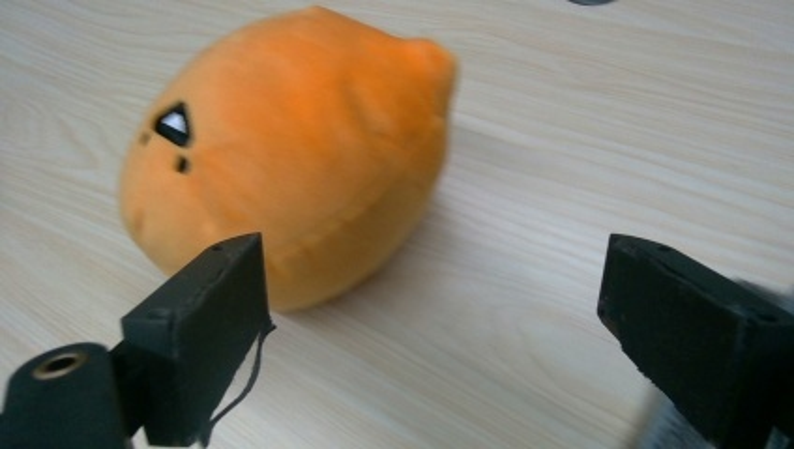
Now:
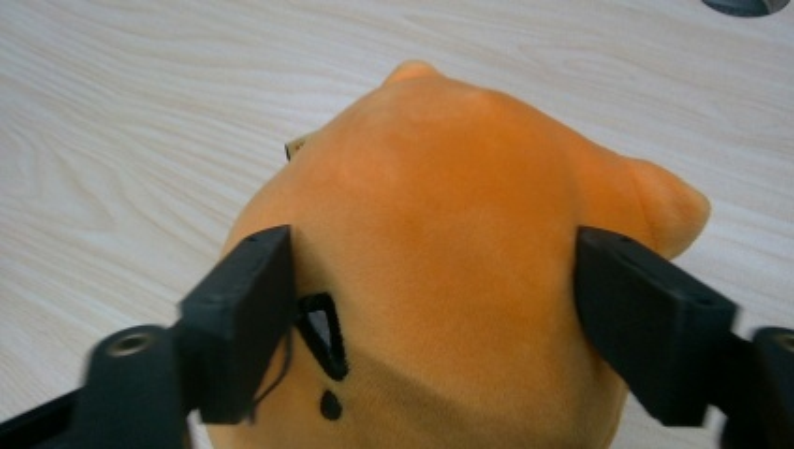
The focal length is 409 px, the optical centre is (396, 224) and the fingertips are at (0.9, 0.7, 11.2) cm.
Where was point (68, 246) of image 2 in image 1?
[59, 180]
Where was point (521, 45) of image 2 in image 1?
[422, 29]
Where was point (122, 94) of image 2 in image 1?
[114, 74]
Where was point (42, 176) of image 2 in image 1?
[44, 133]
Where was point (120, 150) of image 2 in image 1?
[108, 113]
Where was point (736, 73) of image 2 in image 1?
[581, 43]
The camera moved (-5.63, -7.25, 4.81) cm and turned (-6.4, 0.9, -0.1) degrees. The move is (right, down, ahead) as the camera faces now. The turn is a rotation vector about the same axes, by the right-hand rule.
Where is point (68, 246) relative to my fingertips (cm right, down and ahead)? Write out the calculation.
In image 1: (59, 180)
Lens distortion: small
Corrected for the turn = (59, 180) rotated by (6.4, -0.9, 0.1) degrees = (42, 131)
Parallax in y = 131 − 246 = -115 px
Pixels from centre = 131 − 224 = -93 px
Depth = (focal length × move down − pixels from centre × move ahead) ÷ parallax = (409 × (-7.25) − (-93) × 4.81) ÷ (-115) = (-2965.25 − (-447.33)) ÷ (-115) = -2517.92 ÷ (-115) = 21.9 cm
Right of the camera ≈ -17.8 cm
Down from the camera ≈ 1.2 cm
From the fingertips = (right, down, depth) − fingertips = (-17.8, 1.2, 21.9) − (0.9, 0.7, 11.2) = (-18.7, 0.5, 10.7) cm
If I closed now, would that point be between the fingertips? no
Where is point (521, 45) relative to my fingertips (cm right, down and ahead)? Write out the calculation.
In image 1: (422, 29)
Lens distortion: small
Corrected for the turn = (422, 29) rotated by (6.4, -0.9, 0.1) degrees = (417, -30)
Parallax in x = 417 − 521 = -104 px
Pixels from centre = 417 − 396 = 21 px
Depth = (focal length × move right − pixels from centre × move ahead) ÷ parallax = (409 × (-5.63) − 21 × 4.81) ÷ (-104) = (-2302.67 − 101.01) ÷ (-104) = -2403.68 ÷ (-104) = 23.1 cm
Right of the camera = (x − centre x) × depth ÷ focal length = (521 − 396) × 23.1 ÷ 409 = 7.1 cm
Down from the camera = (y − centre y) × depth ÷ focal length = (45 − 224) × 23.1 ÷ 409 = -10.1 cm
From the fingertips = (right, down, depth) − fingertips = (7.1, -10.1, 23.1) − (0.9, 0.7, 11.2) = (6.2, -10.8, 11.9) cm
If I closed now, would that point be between the fingertips? no
